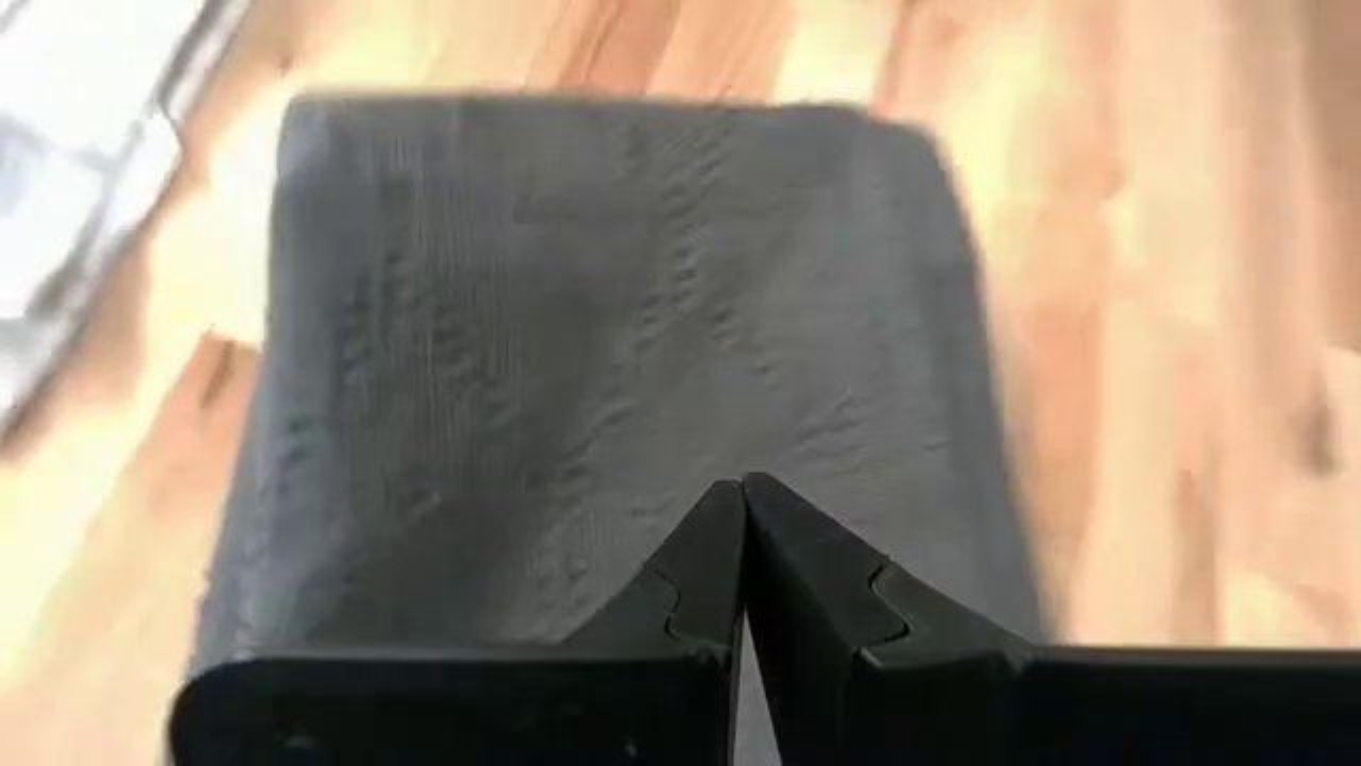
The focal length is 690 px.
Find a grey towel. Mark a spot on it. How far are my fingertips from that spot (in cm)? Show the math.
Where the fingertips would meet: pixel (750, 510), depth: about 11.0 cm
Grey towel: pixel (622, 301), depth: about 19.2 cm
Forward = object depth - fingertip depth = 19.2 - 11.0 = 8.2 cm
Right of the fingertips: about -2.8 cm
Down from the fingertips: about -4.4 cm
Distance = sqrt(forward^2 + right^2 + down^2) = sqrt(8.2^2 + (-2.8)^2 + (-4.4)^2) = 9.7 cm
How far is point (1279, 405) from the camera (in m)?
0.229
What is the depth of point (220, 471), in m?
0.168
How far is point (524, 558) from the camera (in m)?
0.166
